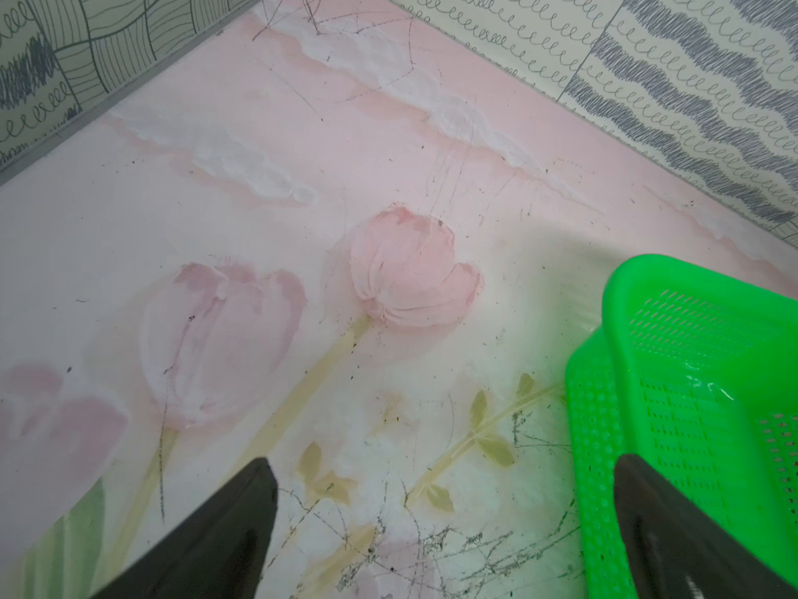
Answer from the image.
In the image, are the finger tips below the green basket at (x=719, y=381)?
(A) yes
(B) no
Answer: (A) yes
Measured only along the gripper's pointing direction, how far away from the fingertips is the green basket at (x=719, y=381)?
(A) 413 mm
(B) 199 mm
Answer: (B) 199 mm
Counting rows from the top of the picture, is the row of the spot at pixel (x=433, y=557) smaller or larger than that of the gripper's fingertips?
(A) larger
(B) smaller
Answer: (A) larger
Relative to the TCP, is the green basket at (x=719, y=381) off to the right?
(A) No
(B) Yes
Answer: (B) Yes
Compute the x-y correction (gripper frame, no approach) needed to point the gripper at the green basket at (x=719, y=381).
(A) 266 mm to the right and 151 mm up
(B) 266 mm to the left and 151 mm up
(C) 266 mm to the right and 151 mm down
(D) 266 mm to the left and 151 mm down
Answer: (C) 266 mm to the right and 151 mm down
